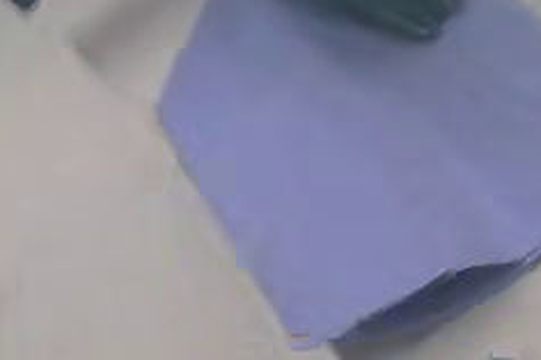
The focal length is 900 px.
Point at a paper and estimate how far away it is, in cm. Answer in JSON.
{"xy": [383, 177], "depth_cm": 15.7}
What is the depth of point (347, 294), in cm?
14.8
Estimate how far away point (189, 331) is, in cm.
16.8
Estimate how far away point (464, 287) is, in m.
0.149
